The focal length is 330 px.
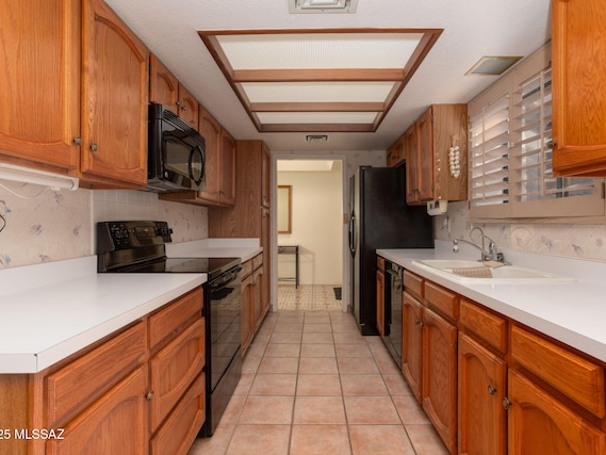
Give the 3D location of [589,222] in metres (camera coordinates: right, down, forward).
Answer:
(1.24, -0.02, 1.38)

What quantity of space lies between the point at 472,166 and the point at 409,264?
888 mm

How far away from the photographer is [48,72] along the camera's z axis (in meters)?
1.06

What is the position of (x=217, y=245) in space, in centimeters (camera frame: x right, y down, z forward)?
(-92, 20, 357)

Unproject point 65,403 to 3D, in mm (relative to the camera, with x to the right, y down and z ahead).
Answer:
(-535, 397, 756)

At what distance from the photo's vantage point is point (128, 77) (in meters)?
1.49

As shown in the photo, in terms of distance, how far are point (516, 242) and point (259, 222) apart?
7.88ft

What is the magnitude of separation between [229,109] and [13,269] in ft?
5.74

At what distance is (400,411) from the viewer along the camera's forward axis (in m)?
1.91

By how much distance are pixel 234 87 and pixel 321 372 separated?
6.77ft

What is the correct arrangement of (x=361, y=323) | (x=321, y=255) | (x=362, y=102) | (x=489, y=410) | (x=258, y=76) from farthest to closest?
(x=321, y=255) → (x=361, y=323) → (x=362, y=102) → (x=258, y=76) → (x=489, y=410)

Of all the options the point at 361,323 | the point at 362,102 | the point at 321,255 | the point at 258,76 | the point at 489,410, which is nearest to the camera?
the point at 489,410

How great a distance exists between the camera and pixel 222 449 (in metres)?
1.63

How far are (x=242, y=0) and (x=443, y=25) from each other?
863 millimetres

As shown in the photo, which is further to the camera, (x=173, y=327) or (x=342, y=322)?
(x=342, y=322)

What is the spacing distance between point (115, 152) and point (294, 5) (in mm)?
949

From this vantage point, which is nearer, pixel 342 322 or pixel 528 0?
pixel 528 0

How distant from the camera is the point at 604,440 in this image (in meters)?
0.71

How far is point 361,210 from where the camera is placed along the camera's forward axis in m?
3.15

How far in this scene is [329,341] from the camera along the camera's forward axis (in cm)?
305

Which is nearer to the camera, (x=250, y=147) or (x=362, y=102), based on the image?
(x=362, y=102)

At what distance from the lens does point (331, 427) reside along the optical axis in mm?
1770

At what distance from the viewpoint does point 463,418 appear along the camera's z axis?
53.2 inches
